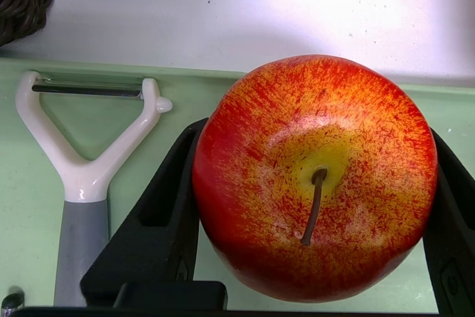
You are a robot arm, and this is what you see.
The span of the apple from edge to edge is 2.8 inches.
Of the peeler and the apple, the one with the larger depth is the peeler.
